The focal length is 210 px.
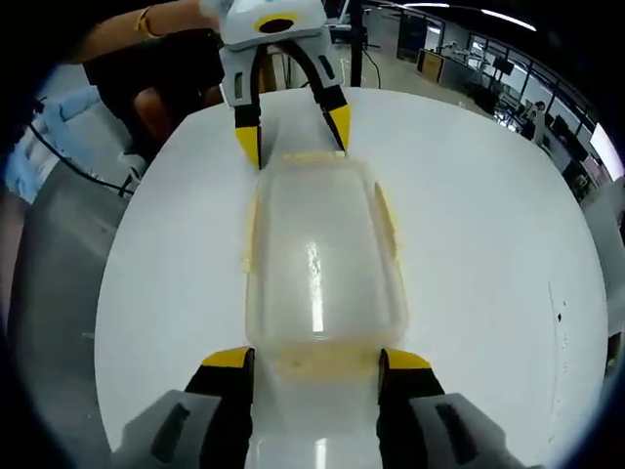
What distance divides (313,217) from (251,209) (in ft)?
0.188

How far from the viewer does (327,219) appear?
0.168m

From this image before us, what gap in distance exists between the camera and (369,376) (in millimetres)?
114

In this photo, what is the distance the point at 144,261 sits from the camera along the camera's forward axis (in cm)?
16.0

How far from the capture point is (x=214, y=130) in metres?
0.262

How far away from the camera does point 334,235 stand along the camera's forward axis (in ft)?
0.528

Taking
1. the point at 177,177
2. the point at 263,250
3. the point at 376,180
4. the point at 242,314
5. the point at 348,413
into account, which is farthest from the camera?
the point at 177,177

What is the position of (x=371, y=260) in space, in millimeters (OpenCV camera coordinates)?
(43, 6, 151)

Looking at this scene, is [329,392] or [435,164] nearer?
[329,392]

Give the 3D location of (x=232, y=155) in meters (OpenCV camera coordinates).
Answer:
(-0.100, -0.119, 0.220)

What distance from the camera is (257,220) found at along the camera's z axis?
171mm

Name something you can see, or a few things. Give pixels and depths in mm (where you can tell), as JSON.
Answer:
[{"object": "bracelet", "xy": [146, 20]}, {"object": "container", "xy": [317, 264], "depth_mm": 151}, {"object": "round white table", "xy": [488, 244], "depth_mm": 152}, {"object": "end latch", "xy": [317, 363], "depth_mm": 119}, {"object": "side latches", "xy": [251, 234], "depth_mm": 161}]

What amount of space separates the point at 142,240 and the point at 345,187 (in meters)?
0.228

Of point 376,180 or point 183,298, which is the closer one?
point 183,298

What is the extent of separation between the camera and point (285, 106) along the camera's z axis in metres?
0.281

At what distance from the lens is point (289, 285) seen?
0.144m

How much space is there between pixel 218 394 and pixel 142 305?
0.147m

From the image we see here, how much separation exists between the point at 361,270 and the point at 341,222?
4.4cm
